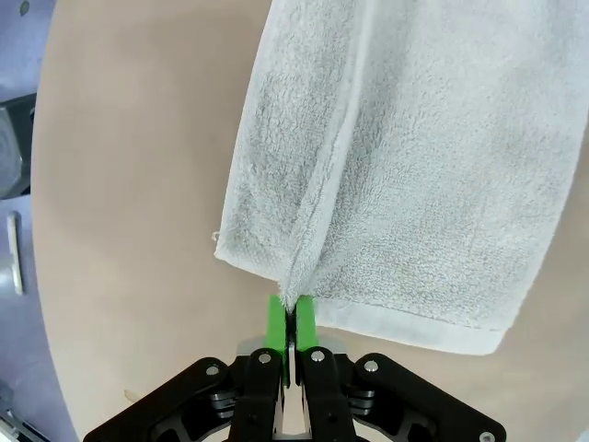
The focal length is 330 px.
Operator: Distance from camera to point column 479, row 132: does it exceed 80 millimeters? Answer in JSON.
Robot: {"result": true}
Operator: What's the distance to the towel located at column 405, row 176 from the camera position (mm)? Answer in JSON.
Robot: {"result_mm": 161}
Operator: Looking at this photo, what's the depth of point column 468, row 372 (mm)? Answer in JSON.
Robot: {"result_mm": 202}
